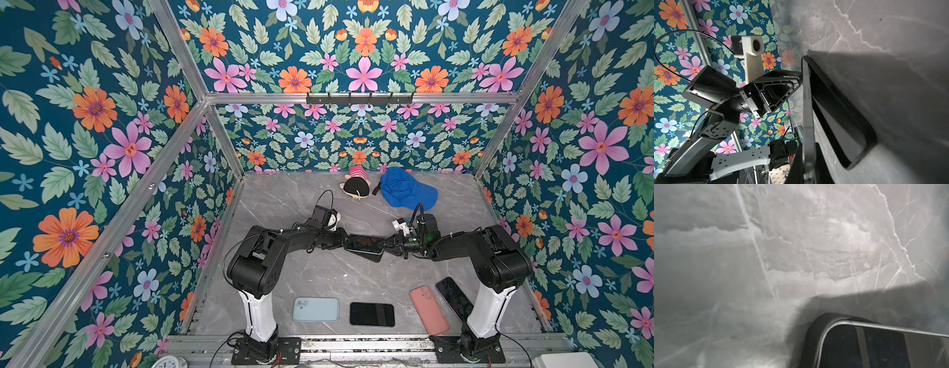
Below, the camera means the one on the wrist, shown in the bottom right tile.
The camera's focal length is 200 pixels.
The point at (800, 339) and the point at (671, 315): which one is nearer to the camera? point at (671, 315)
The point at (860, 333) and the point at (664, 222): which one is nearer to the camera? point at (664, 222)
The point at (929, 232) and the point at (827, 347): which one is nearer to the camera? point at (827, 347)
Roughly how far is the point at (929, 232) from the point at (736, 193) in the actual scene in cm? 17.2
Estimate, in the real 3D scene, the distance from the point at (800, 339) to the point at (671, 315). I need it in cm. 5.6
